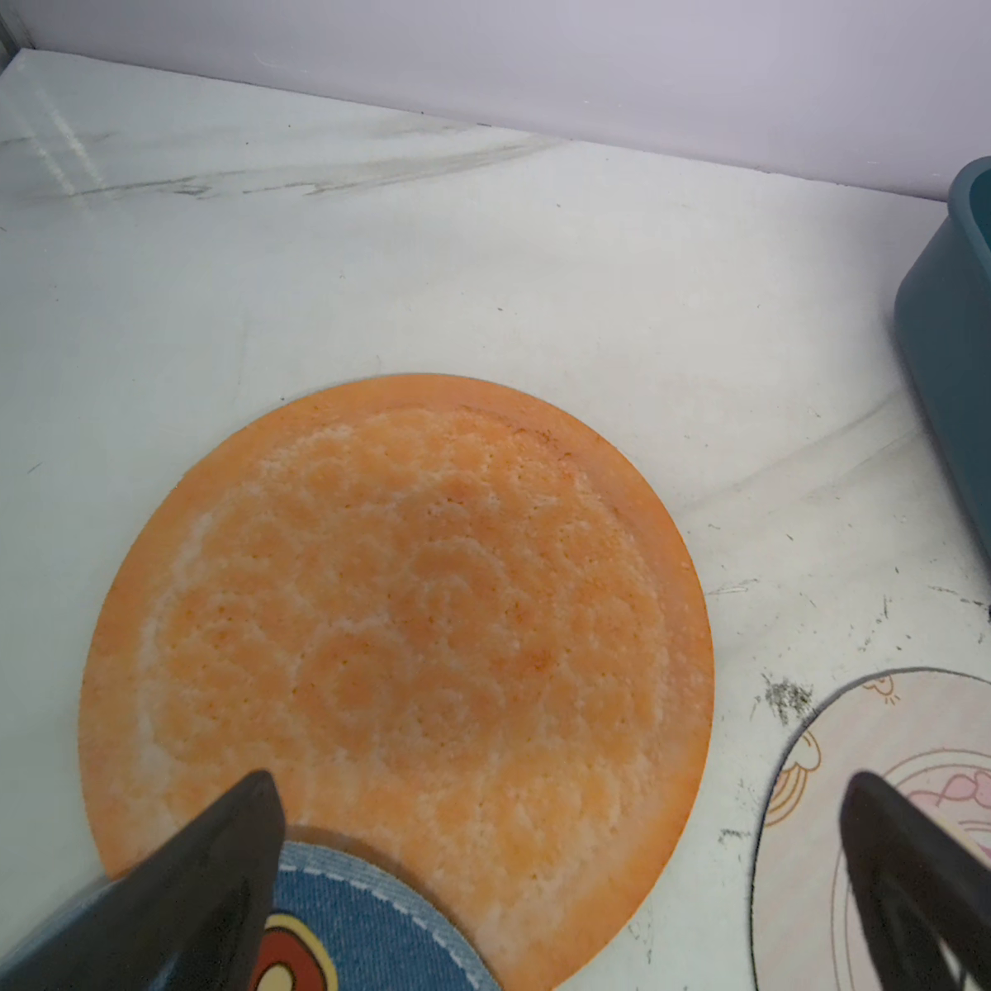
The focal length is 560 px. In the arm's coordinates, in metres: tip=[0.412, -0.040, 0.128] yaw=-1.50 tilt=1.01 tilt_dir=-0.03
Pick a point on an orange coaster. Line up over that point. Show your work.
Orange coaster: at (397, 617)
Spot straight below the gripper: (529, 819)
Error right in the image: about -0.050 m
Error up in the image: about 0.060 m
Image right, in the arm's axes = (cos(yaw), sin(yaw)) = (cos(-1.50), sin(-1.50)) = (0.071, -0.997)
Image up, in the arm's axes = (-sin(yaw), cos(yaw)) = (0.997, 0.071)
Move = error right * image right + error up * image up = -0.050 * (0.071, -0.997) + 0.060 * (0.997, 0.071) = (0.056, 0.054) m
New position = tip + move = (0.412, -0.040) + (0.056, 0.054) = (0.468, 0.014) m
Distance to move = sqrt(0.056^2 + 0.054^2) = 0.078 m
Already lined up (within 0.02 m)? 0.078 >= 0.02, so no
